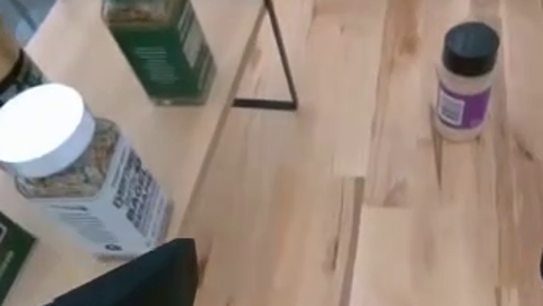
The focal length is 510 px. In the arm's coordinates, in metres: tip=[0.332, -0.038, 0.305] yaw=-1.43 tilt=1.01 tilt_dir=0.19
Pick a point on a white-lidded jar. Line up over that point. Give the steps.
White-lidded jar: pixel (68, 153)
Where the gripper would land: below the image
Error right in the image ≈ -0.128 m
Error up in the image ≈ 0.091 m
Image right, in the arm's axes = (cos(yaw), sin(yaw)) = (cos(-1.43), sin(-1.43)) = (0.140, -0.990)
Image up, in the arm's axes = (-sin(yaw), cos(yaw)) = (0.990, 0.140)
Move = error right × image right + error up × image up = -0.128 × (0.140, -0.990) + 0.091 × (0.990, 0.140) = (0.072, 0.139) m
New position = tip + move = (0.332, -0.038) + (0.072, 0.139) = (0.404, 0.101) m
Distance to move = √(0.072² + 0.139²) = 0.157 m
Lined up before moving (within 0.02 m)? 0.157 ≥ 0.02, so no
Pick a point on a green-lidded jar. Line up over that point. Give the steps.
Green-lidded jar: pixel (148, 13)
Where the gripper would land: below the image
Error right in the image ≈ -0.119 m
Error up in the image ≈ 0.205 m
Image right, in the arm's axes = (cos(yaw), sin(yaw)) = (cos(-1.43), sin(-1.43)) = (0.140, -0.990)
Image up, in the arm's axes = (-sin(yaw), cos(yaw)) = (0.990, 0.140)
Move = error right × image right + error up × image up = -0.119 × (0.140, -0.990) + 0.205 × (0.990, 0.140) = (0.186, 0.147) m
New position = tip + move = (0.332, -0.038) + (0.186, 0.147) = (0.518, 0.109) m
Distance to move = √(0.186² + 0.147²) = 0.237 m
Lined up before moving (within 0.02 m)? 0.237 ≥ 0.02, so no
